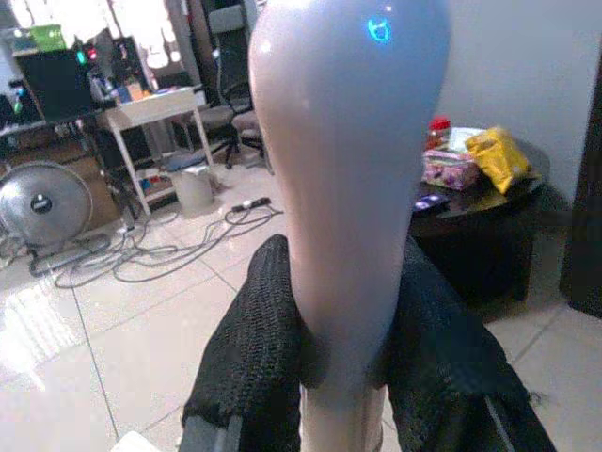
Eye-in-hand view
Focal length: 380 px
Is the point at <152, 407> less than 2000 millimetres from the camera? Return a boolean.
True
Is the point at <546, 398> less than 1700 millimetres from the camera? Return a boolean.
True
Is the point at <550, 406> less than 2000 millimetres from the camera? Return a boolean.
True
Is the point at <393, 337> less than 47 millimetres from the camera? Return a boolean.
False
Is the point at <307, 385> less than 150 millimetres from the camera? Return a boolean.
True
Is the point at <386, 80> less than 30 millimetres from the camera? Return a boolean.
False
